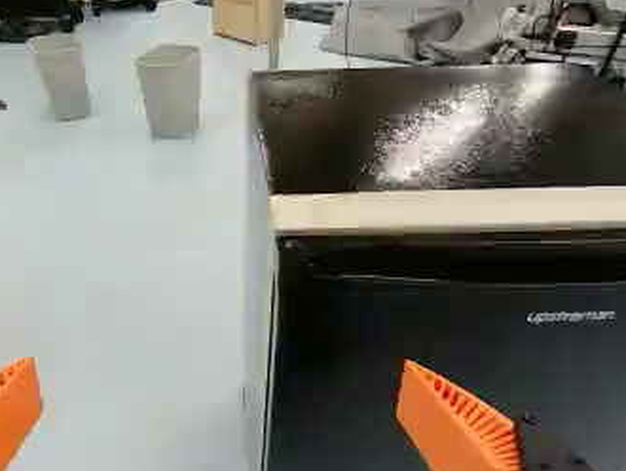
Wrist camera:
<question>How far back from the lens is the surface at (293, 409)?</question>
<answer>The surface at (293, 409) sits about 0.440 meters away.</answer>
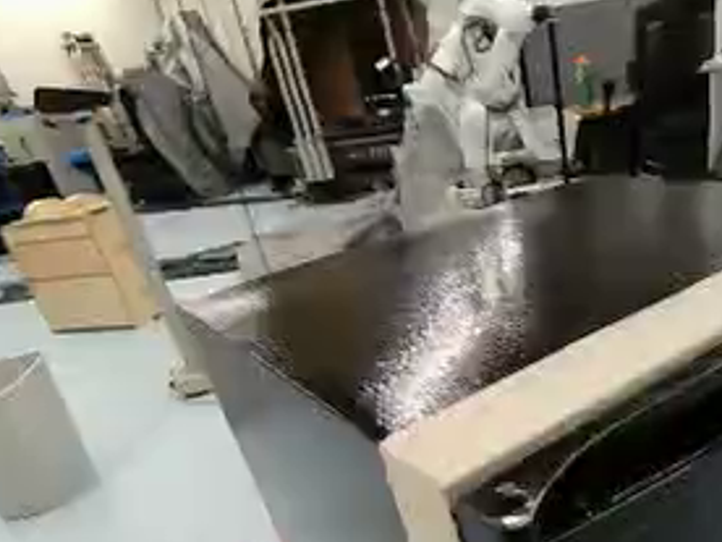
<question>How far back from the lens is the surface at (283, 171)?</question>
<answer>The surface at (283, 171) sits about 7.573 meters away.</answer>
